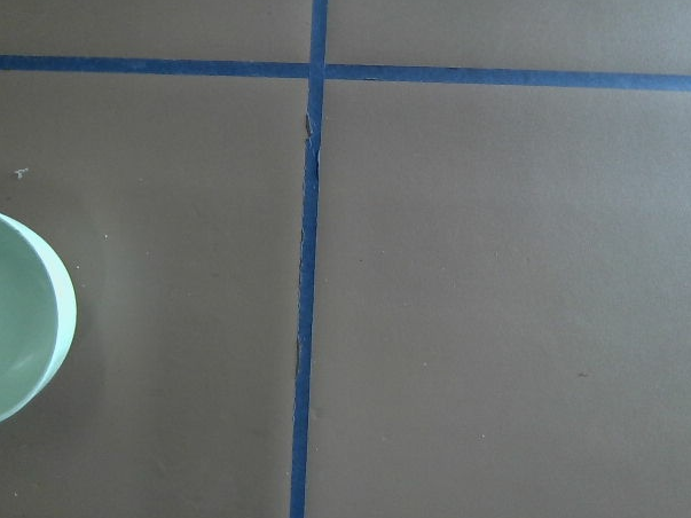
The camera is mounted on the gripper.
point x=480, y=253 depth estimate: 351 mm.
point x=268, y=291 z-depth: 358 mm.
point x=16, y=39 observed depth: 360 mm.
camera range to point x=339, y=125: 353 mm.
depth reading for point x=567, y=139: 347 mm.
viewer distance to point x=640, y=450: 350 mm.
